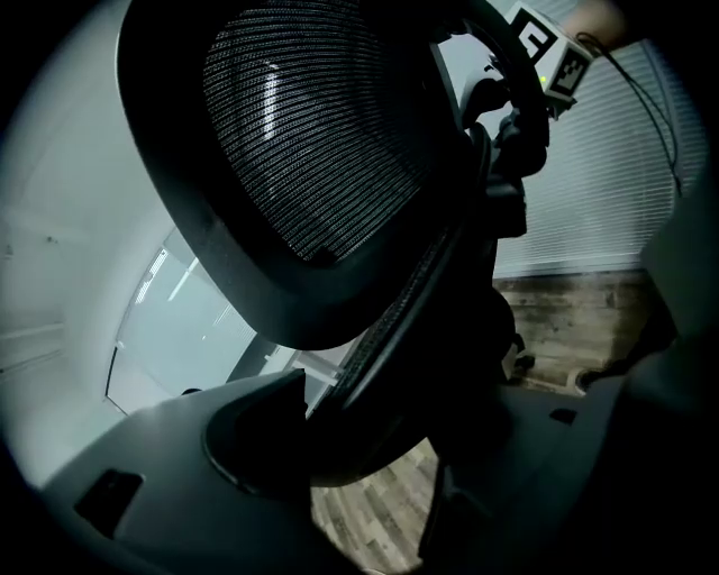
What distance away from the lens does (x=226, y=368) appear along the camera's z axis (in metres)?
1.386

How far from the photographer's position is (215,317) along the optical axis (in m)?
1.369

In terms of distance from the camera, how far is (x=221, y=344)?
138.4 centimetres

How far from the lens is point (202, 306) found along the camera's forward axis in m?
1.318

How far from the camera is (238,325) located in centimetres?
146.6

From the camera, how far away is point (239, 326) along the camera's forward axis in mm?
1470

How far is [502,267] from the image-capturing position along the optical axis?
1.003 m
